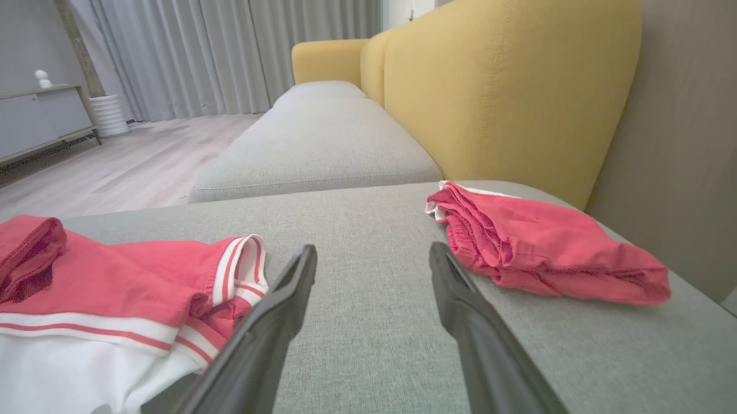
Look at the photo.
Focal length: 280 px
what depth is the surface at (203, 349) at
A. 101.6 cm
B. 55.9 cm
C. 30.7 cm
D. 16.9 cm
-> D
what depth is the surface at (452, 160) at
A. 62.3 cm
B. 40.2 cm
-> A
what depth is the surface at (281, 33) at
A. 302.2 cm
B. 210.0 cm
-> A
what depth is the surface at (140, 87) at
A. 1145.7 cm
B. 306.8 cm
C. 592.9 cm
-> B
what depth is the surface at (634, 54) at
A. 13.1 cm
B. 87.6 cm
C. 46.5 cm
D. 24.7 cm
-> C
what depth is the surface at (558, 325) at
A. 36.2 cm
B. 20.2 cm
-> B
